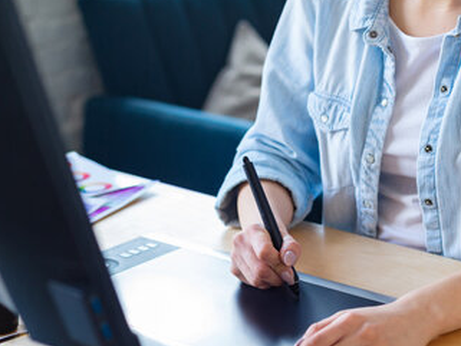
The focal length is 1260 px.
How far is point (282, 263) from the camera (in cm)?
137.5
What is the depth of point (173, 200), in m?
1.649
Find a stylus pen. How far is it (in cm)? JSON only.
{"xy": [267, 216], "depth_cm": 139.3}
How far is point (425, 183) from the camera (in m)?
1.520
